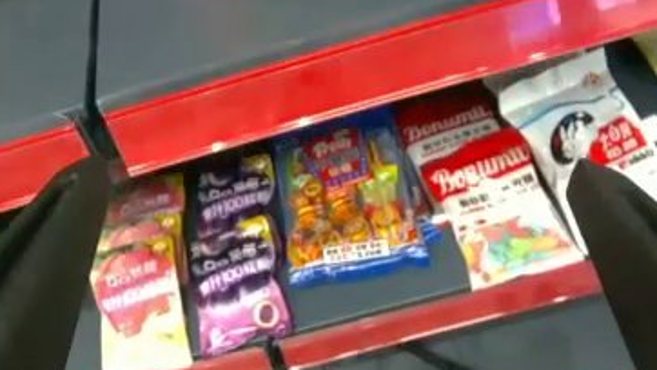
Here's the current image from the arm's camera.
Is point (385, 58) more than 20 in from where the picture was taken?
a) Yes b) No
b)
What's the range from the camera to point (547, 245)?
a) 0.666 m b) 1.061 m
a)
